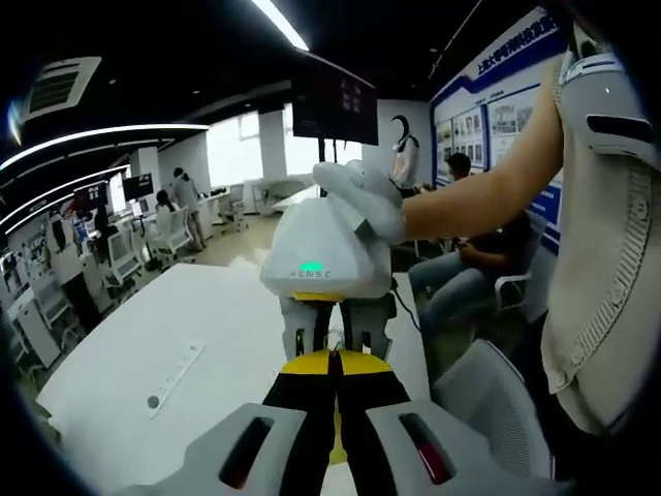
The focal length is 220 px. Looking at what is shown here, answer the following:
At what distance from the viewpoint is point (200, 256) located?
3.027 m

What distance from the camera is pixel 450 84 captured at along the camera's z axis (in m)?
2.297

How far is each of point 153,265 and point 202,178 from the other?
10.634ft

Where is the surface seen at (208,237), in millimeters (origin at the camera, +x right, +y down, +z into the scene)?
(-2545, -224, 3884)

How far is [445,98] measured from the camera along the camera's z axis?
2678 mm

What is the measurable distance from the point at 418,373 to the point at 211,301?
70.4 centimetres

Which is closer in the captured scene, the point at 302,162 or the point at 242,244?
the point at 242,244

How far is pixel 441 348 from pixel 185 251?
3965mm

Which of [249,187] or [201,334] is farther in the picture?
[249,187]

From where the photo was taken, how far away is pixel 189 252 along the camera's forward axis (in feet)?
10.566

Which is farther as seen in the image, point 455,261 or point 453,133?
point 453,133

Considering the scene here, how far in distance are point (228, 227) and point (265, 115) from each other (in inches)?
109.41

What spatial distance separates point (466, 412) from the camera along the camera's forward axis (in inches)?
9.63

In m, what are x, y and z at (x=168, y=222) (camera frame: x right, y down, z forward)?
(-2.155, -0.333, 2.236)

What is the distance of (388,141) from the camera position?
4.110 m

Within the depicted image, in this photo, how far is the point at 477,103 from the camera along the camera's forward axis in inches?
67.47

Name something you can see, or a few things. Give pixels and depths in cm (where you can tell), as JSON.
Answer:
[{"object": "yellow block", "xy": [310, 364]}, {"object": "seated person", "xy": [465, 258], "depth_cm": 118.6}]

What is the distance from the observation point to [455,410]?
27.0 centimetres
